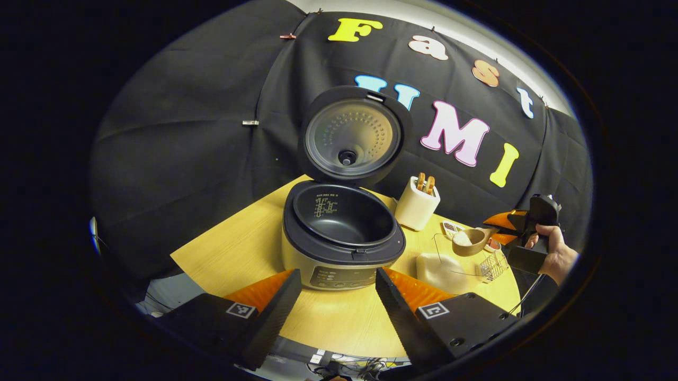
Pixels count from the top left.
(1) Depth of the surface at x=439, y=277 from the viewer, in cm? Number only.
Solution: 33.3
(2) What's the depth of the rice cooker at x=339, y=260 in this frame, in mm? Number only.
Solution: 219
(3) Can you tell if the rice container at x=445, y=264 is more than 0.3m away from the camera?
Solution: Yes.
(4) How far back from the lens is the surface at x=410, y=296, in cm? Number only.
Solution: 8.7
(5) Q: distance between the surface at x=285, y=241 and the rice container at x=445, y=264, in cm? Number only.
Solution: 44.9
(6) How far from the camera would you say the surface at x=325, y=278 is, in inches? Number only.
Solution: 9.4
